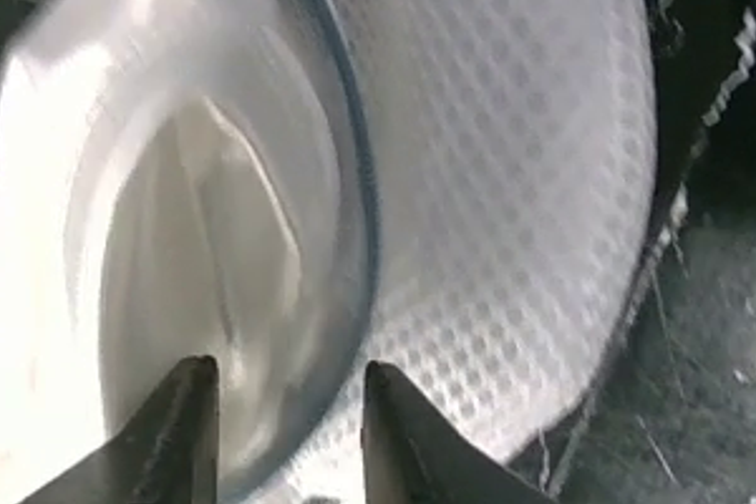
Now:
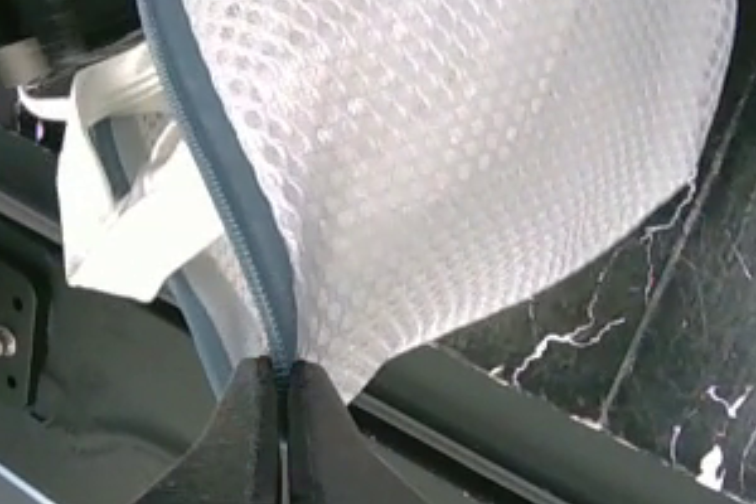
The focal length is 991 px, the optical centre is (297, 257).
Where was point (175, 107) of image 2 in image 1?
moved
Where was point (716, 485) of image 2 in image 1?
out of view
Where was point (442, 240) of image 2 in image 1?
out of view
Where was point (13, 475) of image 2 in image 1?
out of view
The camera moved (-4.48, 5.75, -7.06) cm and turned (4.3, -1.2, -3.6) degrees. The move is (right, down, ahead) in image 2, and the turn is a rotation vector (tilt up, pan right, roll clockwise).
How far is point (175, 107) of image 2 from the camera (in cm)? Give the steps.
Same point in image 1: it moved, so can't triangulate
Estimated depth ~ 14.8 cm
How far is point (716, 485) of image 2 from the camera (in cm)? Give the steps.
Same point in image 1: out of view, so can't triangulate
Estimated depth ~ 28.2 cm
